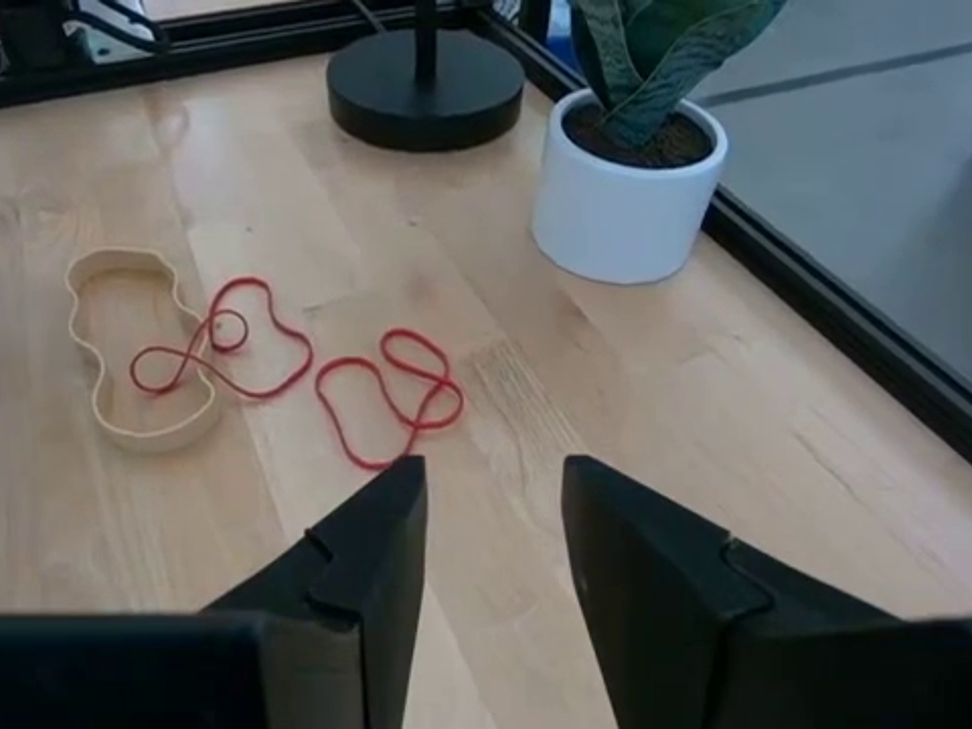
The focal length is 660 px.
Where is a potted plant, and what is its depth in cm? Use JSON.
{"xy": [634, 150], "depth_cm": 35.4}
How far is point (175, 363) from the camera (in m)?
0.335
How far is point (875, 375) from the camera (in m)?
0.334
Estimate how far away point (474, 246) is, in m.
0.401
